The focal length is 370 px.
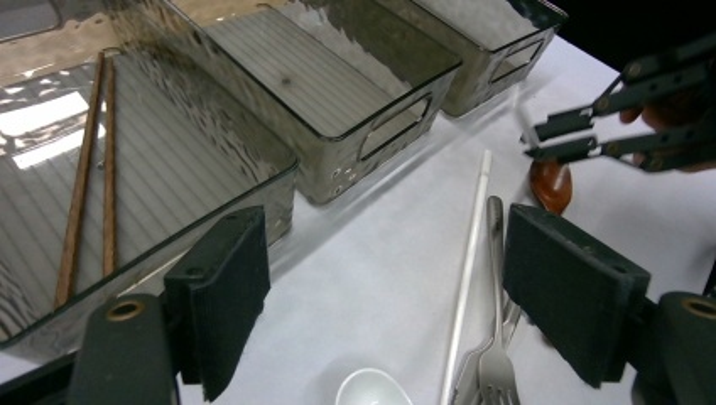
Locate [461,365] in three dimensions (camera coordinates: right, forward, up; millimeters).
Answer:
(67, 234, -104)

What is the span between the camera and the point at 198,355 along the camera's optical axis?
0.07 m

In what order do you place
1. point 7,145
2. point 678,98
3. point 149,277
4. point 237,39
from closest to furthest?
point 149,277 < point 678,98 < point 7,145 < point 237,39

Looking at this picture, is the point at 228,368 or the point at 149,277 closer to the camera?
the point at 228,368

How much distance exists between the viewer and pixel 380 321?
0.793 feet

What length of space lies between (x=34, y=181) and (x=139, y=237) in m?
0.09

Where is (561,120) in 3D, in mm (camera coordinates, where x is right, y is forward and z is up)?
(122, 219, 49)

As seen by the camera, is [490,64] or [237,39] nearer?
[490,64]

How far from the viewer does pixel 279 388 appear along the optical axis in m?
0.21

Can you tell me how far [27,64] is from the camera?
0.985ft

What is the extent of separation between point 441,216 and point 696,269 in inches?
9.01

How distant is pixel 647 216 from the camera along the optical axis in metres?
0.34

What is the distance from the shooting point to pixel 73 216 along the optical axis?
234mm

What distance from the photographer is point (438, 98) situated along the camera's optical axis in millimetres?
305

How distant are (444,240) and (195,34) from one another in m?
0.24

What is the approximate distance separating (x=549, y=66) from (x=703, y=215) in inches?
9.13

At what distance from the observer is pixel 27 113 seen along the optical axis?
0.926 feet

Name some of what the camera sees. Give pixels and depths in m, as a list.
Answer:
- bin (279, 181): 0.202 m
